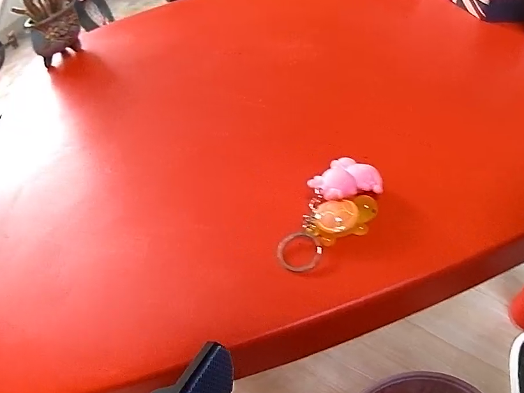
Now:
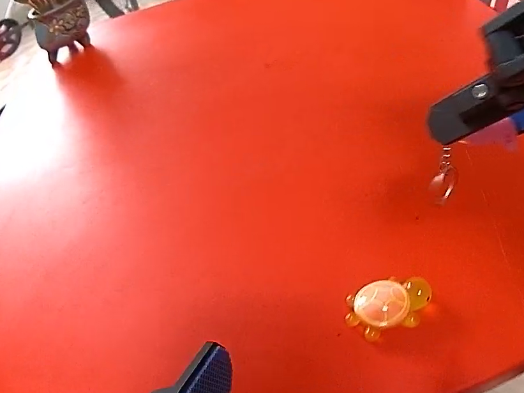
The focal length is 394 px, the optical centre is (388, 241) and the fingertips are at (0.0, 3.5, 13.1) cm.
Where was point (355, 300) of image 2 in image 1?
[315, 215]
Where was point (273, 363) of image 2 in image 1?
[256, 293]
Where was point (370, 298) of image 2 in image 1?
[326, 212]
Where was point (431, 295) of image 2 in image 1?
[378, 210]
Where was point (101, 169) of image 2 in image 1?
[98, 148]
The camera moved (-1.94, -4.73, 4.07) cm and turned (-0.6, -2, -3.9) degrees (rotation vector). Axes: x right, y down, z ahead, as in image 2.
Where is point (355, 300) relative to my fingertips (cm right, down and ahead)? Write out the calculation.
Match in image 1: (315, 215)
Lens distortion: small
With the camera's turn undone = (315, 215) rotated by (0.6, 2, 3.9) degrees = (331, 207)
Parallax in y = 207 - 300 = -93 px
Pixels from centre = 207 - 241 = -34 px
Depth = (focal length × move down - pixels from centre × move ahead) / parallax = (394 × (-4.73) - (-34) × 4.07) / (-93) = (-1863.62 - (-138.38)) / (-93) = -1725.24 / (-93) = 18.6 cm
Right of the camera = (x - centre x) × depth / focal length = (355 - 388) × 18.6 / 394 = -1.6 cm
Down from the camera = (y - centre y) × depth / focal length = (300 - 241) × 18.6 / 394 = 2.8 cm
From the fingertips = (right, down, depth) - fingertips = (-1.6, 2.8, 18.6) - (0.0, 3.5, 13.1) = (-1.6, -0.7, 5.5) cm
Is that point where the fingertips would close? no
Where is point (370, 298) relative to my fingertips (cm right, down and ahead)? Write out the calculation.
Match in image 1: (326, 212)
Lens distortion: small
With the camera's turn undone = (326, 212) rotated by (0.6, 2, 3.9) degrees = (342, 204)
Parallax in y = 204 - 298 = -94 px
Pixels from centre = 204 - 241 = -37 px
Depth = (focal length × move down - pixels from centre × move ahead) / parallax = (394 × (-4.73) - (-37) × 4.07) / (-94) = (-1863.62 - (-150.59)) / (-94) = -1713.03 / (-94) = 18.2 cm
Right of the camera = (x - centre x) × depth / focal length = (370 - 388) × 18.2 / 394 = -0.8 cm
Down from the camera = (y - centre y) × depth / focal length = (298 - 241) × 18.2 / 394 = 2.6 cm
From the fingertips = (right, down, depth) - fingertips = (-0.8, 2.6, 18.2) - (0.0, 3.5, 13.1) = (-0.8, -0.9, 5.1) cm
Is that point where the fingertips would close? no
